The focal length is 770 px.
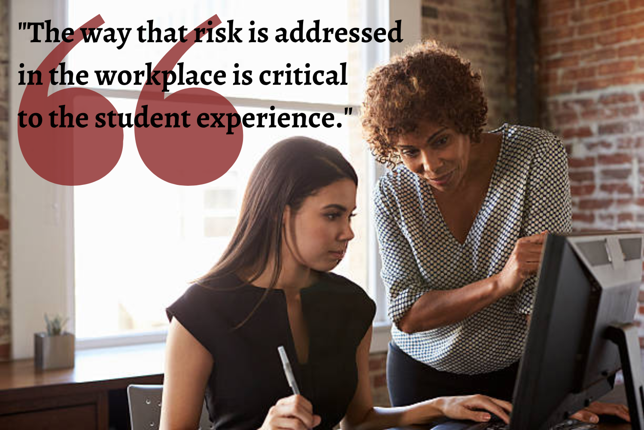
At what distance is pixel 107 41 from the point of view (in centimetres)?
323

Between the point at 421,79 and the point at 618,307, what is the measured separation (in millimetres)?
762

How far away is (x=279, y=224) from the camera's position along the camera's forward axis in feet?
5.52

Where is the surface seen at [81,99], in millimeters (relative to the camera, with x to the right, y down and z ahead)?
(-968, -464, 3088)

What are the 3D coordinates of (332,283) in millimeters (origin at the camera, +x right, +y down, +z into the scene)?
(27, 169, 1903)

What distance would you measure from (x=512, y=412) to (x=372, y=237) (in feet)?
9.04

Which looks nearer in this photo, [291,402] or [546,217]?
[291,402]

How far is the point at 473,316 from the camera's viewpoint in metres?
2.01

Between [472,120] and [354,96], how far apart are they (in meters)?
2.01

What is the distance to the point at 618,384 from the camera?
2.13 meters

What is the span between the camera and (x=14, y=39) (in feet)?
9.53

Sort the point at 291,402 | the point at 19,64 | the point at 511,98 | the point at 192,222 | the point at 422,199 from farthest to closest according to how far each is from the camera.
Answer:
1. the point at 511,98
2. the point at 192,222
3. the point at 19,64
4. the point at 422,199
5. the point at 291,402

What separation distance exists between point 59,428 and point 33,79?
4.33 ft

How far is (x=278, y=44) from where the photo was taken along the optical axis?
12.0ft

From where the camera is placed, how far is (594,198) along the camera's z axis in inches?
158

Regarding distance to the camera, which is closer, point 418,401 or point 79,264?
point 418,401

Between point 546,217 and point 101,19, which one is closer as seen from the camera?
point 546,217

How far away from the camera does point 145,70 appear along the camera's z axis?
10.8 feet

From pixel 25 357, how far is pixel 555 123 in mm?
2940

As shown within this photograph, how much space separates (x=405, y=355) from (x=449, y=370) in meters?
0.15

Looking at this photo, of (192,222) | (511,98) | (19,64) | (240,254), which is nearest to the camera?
(240,254)

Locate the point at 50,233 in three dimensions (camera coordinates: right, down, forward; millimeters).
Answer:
(-1062, 71, 2998)

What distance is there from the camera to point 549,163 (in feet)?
6.44
